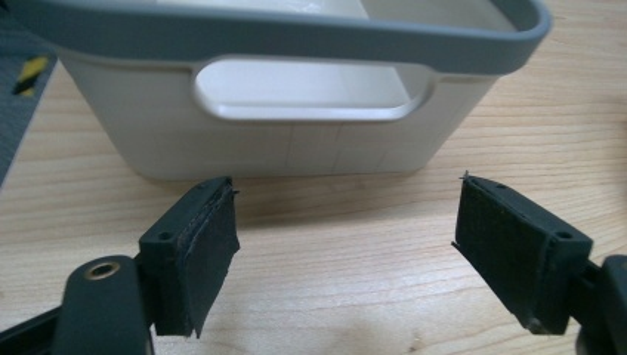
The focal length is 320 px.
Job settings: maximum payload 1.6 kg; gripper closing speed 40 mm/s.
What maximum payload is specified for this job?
The maximum payload specified for this job is 1.6 kg.
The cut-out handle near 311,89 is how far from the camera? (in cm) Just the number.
22.5
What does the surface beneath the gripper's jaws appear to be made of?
It appears to be made of light-coloured wood or a wood-effect laminate.
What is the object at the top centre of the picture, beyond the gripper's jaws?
It is a pale container with a grey rim and an opening in its side.
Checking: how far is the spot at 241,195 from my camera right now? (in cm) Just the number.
16.5
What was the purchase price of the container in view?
The price of the container cannot be determined from the photo.
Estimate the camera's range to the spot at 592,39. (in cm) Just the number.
34.9
